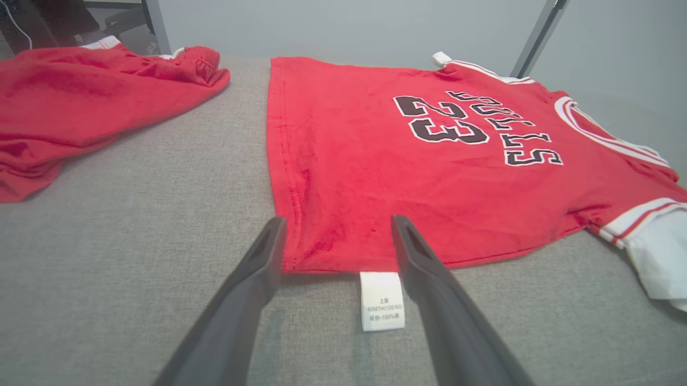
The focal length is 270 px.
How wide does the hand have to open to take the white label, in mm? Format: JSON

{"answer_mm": 25}

